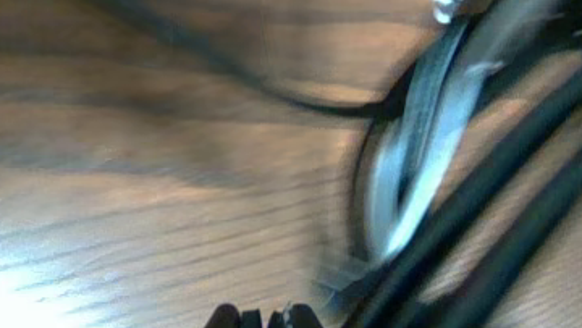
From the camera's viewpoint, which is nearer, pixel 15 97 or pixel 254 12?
pixel 15 97

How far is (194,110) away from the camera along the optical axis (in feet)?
0.50

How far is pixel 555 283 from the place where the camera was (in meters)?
0.29

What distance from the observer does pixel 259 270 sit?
0.575 feet

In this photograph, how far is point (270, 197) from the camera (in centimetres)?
17.3

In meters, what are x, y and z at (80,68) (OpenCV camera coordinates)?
(-0.054, -0.024, 0.131)

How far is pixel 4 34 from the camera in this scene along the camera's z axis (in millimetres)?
119

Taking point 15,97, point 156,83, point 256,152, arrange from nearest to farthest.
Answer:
point 15,97, point 156,83, point 256,152

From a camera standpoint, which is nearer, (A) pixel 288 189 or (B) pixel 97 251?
(B) pixel 97 251

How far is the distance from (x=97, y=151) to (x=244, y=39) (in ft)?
0.18

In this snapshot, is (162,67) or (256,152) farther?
(256,152)

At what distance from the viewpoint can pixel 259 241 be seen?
0.17 m

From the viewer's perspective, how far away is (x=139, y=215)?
5.80 inches

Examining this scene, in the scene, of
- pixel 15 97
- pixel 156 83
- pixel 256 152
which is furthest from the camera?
pixel 256 152

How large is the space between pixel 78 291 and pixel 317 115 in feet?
0.30

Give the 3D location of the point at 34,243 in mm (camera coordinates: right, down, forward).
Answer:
(-66, 20, 132)

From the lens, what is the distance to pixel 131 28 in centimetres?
13.7

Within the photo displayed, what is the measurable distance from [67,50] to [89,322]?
0.243 ft

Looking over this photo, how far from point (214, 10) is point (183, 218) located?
0.203ft

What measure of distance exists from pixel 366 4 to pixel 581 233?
0.20 meters

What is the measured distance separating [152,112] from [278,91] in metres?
0.04

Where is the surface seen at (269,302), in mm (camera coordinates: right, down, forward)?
(-8, 47, 180)

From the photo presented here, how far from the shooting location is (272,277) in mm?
179
